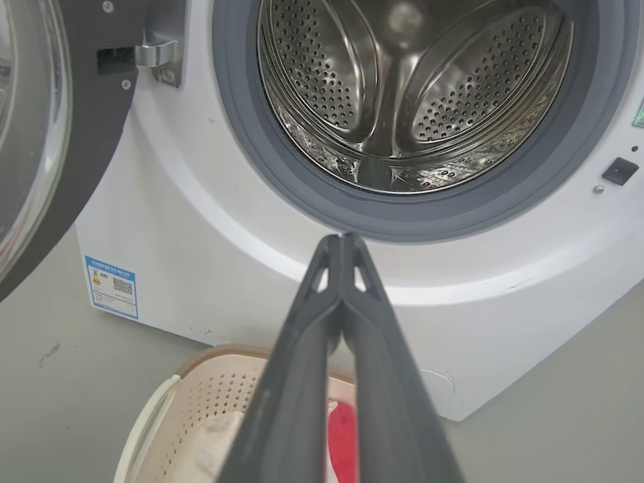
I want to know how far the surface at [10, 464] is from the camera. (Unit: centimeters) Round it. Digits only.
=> 44
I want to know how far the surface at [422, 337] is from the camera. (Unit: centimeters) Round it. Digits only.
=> 47
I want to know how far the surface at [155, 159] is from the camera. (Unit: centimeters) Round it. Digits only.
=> 37
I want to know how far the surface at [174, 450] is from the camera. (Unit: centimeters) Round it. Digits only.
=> 47
